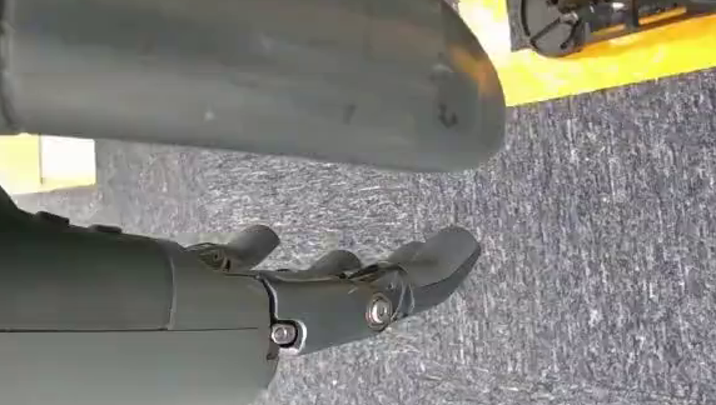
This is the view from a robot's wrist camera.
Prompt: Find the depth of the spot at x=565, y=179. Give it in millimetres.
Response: 553 millimetres

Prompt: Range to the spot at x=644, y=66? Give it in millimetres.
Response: 503 millimetres

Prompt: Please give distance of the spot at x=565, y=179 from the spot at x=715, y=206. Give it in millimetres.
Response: 128 millimetres

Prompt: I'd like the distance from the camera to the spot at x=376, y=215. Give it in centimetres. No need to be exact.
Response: 71 centimetres

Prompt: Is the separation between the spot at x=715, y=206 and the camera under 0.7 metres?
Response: Yes

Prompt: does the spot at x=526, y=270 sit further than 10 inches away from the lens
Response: Yes

